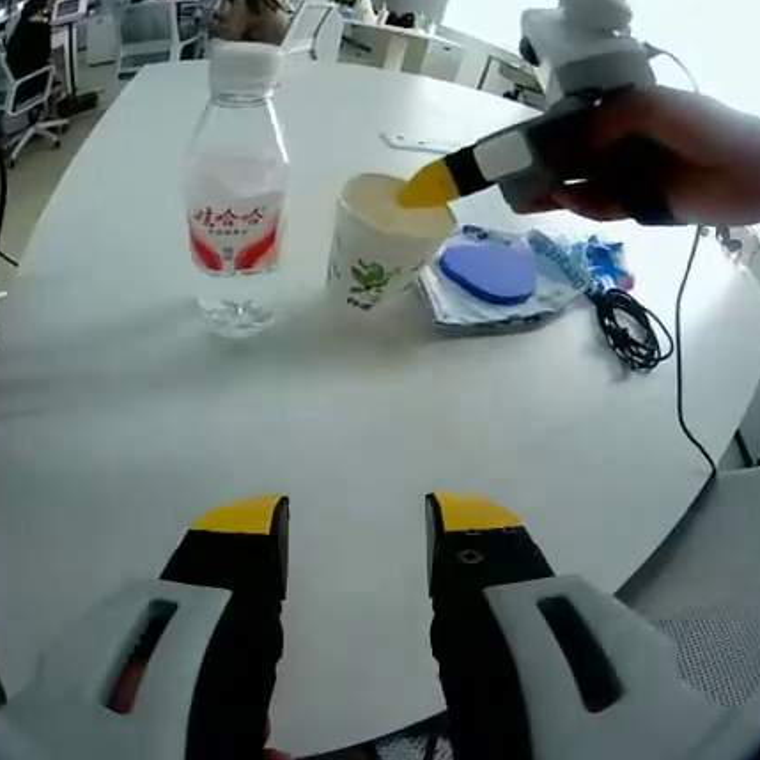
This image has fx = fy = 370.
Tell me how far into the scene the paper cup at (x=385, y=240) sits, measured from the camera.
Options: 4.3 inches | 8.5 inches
8.5 inches
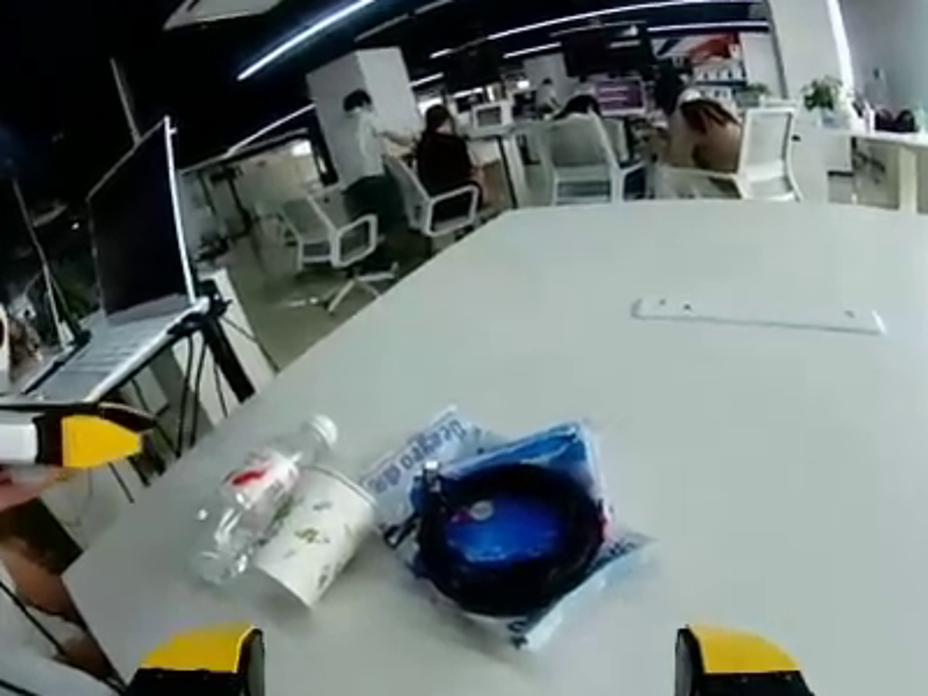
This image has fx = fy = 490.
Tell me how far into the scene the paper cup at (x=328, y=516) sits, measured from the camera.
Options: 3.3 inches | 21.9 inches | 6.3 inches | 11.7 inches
11.7 inches
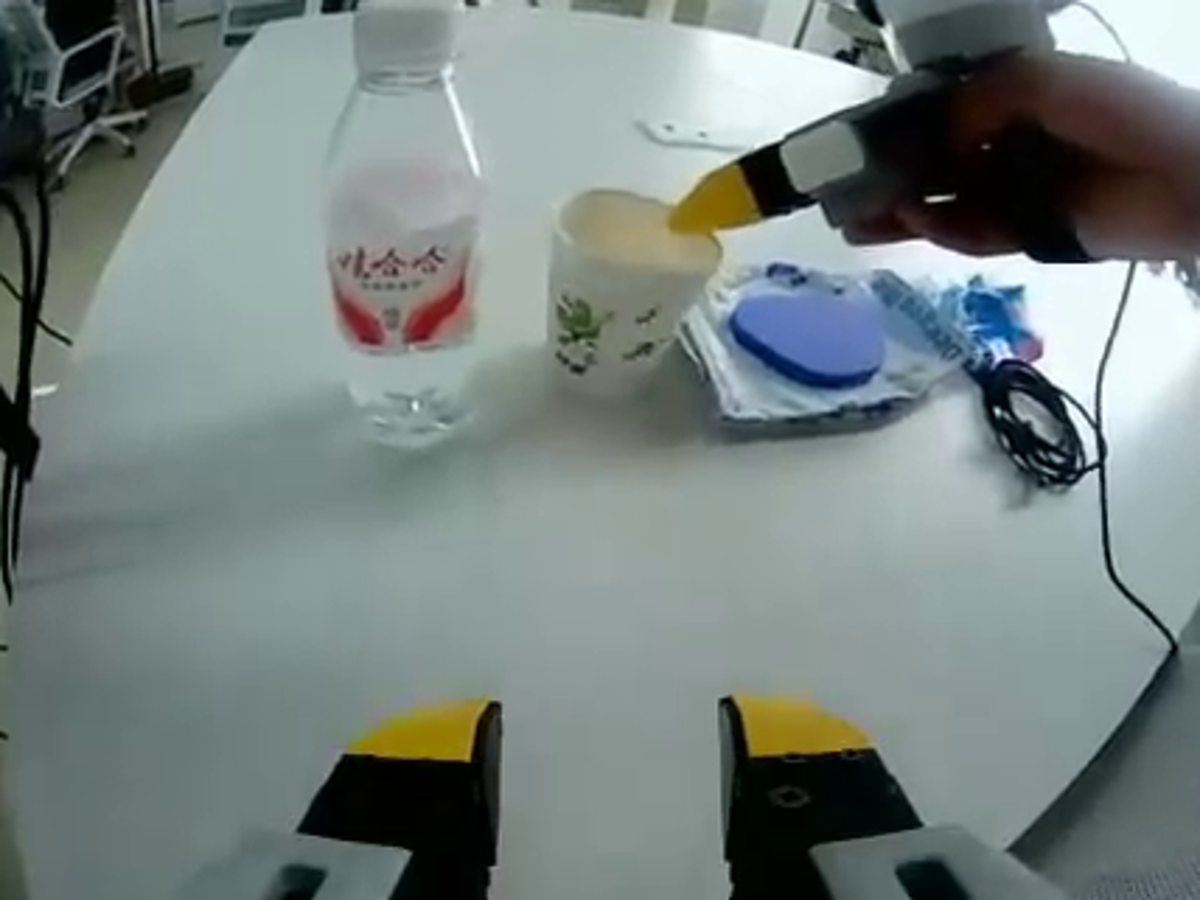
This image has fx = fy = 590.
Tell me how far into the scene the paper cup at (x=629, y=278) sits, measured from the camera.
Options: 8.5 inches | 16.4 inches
8.5 inches
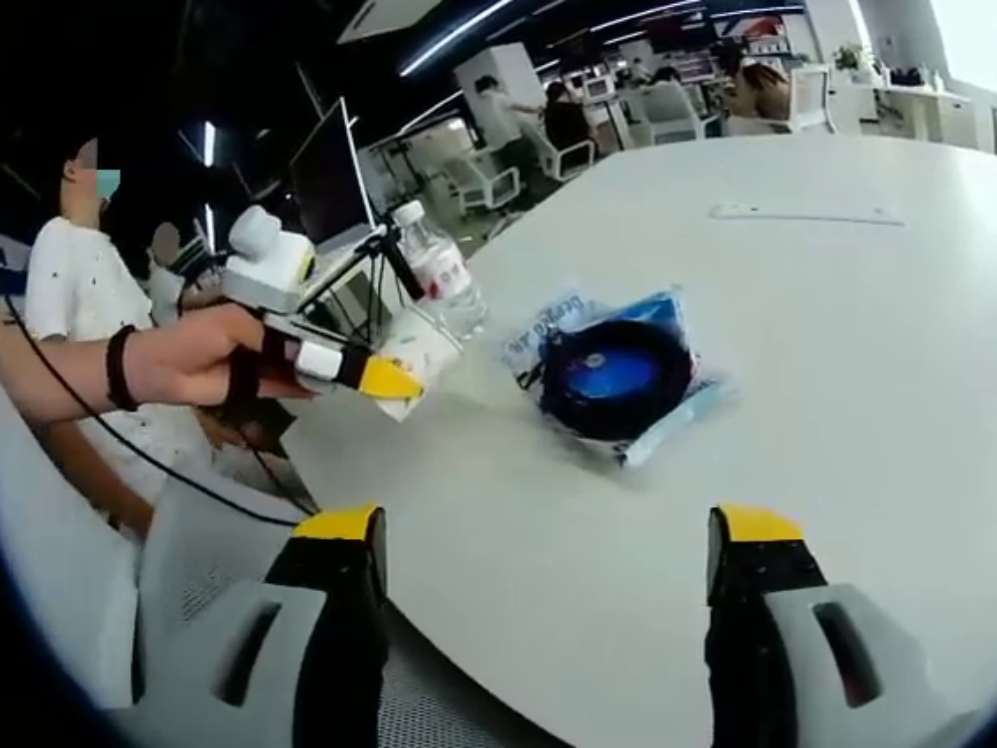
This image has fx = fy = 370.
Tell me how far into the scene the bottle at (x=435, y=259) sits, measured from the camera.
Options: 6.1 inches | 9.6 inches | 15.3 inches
15.3 inches
